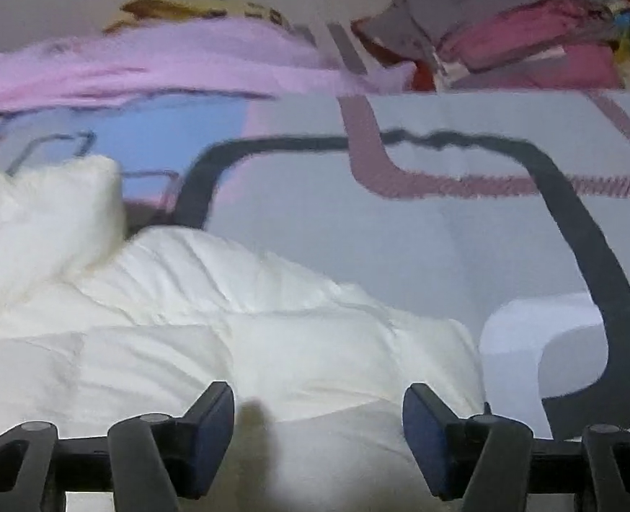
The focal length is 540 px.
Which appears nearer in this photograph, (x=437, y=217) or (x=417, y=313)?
(x=417, y=313)

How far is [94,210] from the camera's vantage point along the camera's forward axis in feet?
0.792

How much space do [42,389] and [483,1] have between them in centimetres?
123.0

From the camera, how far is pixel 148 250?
0.778 feet

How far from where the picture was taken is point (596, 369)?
0.210m

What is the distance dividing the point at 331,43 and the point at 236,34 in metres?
0.790

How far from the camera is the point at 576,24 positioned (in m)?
1.003

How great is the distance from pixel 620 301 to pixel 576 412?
0.077 meters

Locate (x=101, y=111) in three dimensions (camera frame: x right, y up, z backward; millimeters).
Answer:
(-194, 132, -452)

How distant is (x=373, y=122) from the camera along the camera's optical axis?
15.61 inches

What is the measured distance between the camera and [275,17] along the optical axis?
1.368m

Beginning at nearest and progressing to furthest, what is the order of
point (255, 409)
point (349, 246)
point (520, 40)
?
point (255, 409) → point (349, 246) → point (520, 40)

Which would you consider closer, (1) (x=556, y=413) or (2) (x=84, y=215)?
(1) (x=556, y=413)

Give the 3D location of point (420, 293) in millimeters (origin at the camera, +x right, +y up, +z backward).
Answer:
(50, -18, -253)

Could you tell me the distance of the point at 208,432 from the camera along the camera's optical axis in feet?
0.354

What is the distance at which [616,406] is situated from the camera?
19.4 centimetres

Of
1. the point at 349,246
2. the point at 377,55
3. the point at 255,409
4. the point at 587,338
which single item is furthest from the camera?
the point at 377,55

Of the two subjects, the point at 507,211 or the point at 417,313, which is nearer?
the point at 417,313

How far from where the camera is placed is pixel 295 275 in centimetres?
23.7

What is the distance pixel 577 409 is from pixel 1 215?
29.9 cm

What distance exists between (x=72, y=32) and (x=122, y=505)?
1.803 m

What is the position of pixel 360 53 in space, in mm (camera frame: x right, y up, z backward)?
(115, 525, -1331)

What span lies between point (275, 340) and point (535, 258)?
0.514ft
